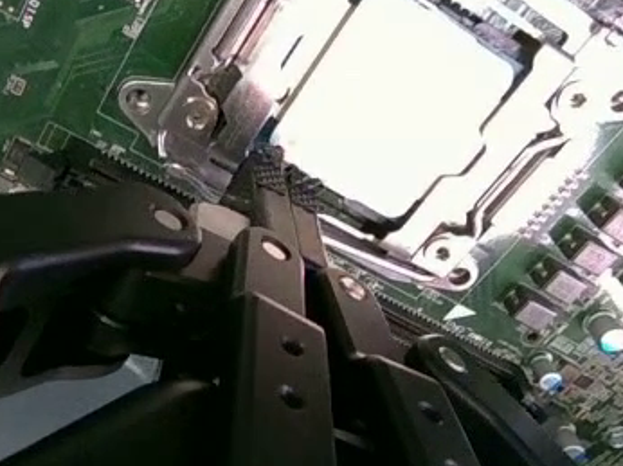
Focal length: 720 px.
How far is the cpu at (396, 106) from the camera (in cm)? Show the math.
Real size: about 4.3 cm
Edge pixels: (339, 191), (453, 23)
Size in pixels = sqrt((453 - 339)^2 + (191 - 23)^2) = 203 px
Depth = focal length * real size / size in pixels = 720 * 4.3 / 203 = 15.3 cm
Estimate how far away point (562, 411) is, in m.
0.212
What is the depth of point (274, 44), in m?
0.148
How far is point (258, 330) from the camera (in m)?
0.092
